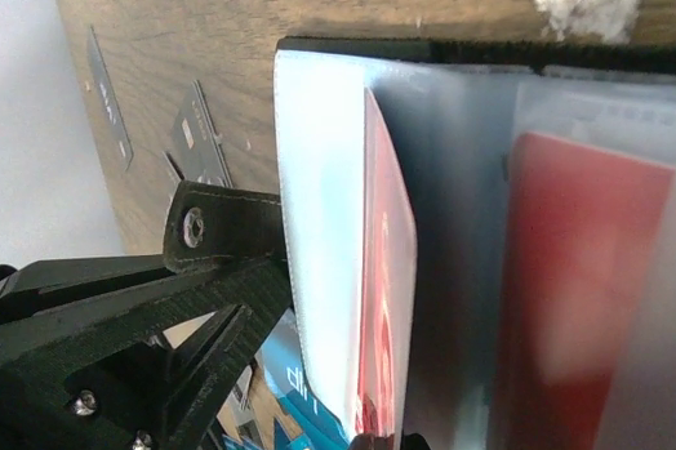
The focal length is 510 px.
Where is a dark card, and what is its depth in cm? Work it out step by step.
Pixel: (94, 58)
Endpoints: (87, 39), (129, 164)
Span in the image = √((129 - 87)² + (164 - 39)²) = 132 px
Real span ≈ 9.0 cm
Distance = focal length · real span / span in the image = 510 · 9.0 / 132 = 34.8 cm
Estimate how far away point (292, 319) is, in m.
0.167
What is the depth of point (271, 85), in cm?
13.6
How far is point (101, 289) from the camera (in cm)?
14.4
